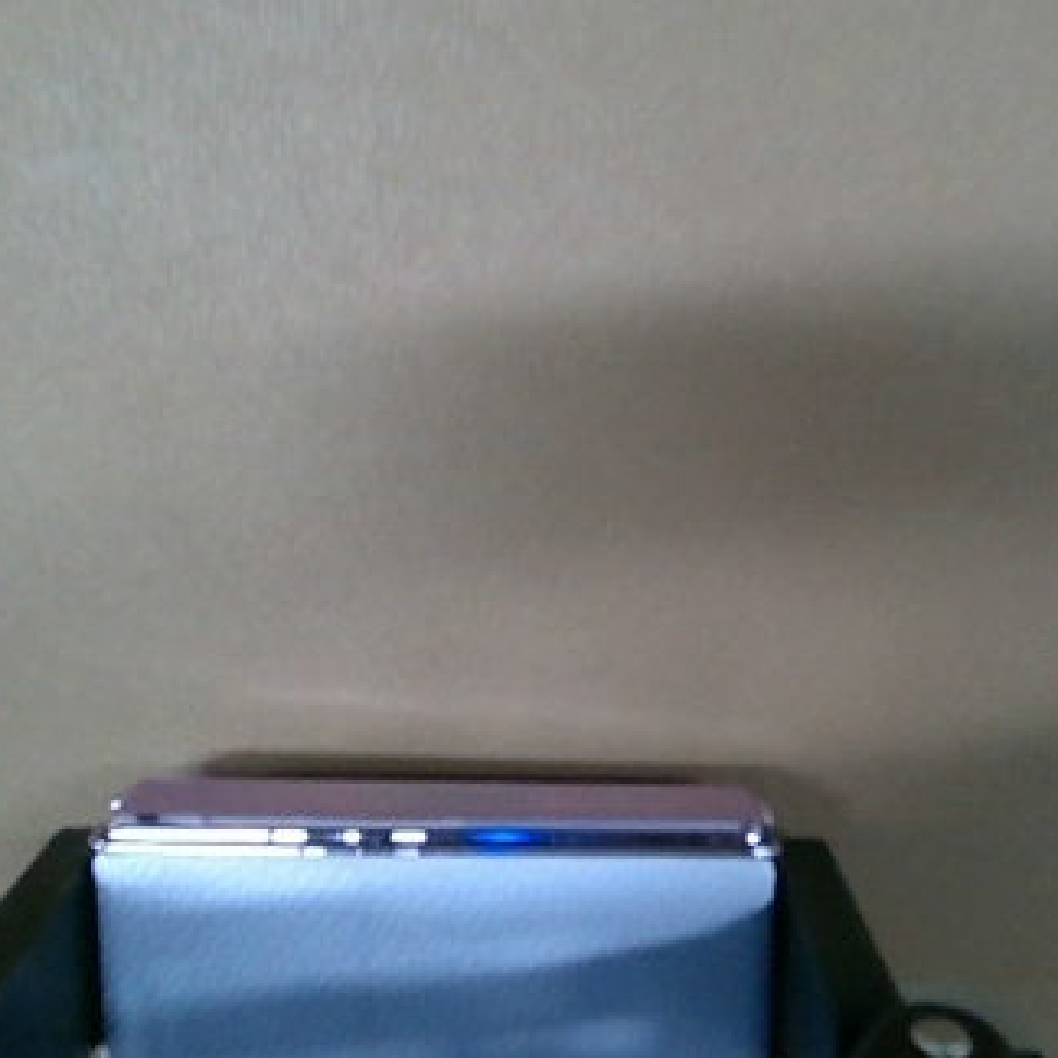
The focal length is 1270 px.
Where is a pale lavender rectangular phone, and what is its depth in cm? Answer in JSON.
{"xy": [409, 991], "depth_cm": 13.3}
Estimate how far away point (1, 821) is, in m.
0.157
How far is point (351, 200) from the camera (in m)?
0.145
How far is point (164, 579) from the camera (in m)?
0.152
